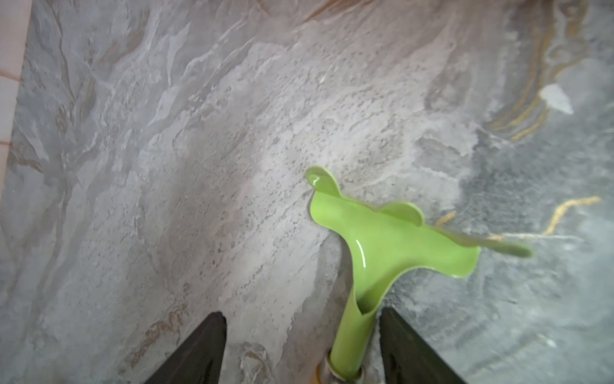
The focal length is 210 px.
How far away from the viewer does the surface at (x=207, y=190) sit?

132 millimeters.

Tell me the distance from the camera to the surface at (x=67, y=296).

176 millimeters.

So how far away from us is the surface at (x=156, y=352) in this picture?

146 millimeters.

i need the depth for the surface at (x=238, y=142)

125 millimeters.

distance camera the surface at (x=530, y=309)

86 millimeters.

